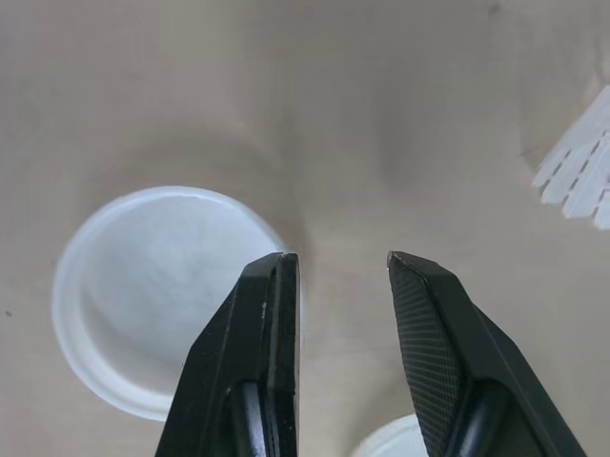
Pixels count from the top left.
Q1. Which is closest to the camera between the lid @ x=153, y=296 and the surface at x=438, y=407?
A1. The surface at x=438, y=407 is in front.

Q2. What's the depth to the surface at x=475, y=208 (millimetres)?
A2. About 123 millimetres from the camera.

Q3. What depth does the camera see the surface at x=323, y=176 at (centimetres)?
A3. It's about 11.8 centimetres away.

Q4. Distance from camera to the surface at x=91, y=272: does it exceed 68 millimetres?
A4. Yes

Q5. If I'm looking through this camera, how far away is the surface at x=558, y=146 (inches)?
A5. The camera is 4.8 inches from the surface at x=558, y=146.

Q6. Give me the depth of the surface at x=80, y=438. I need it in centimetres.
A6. 11.7 centimetres, roughly.

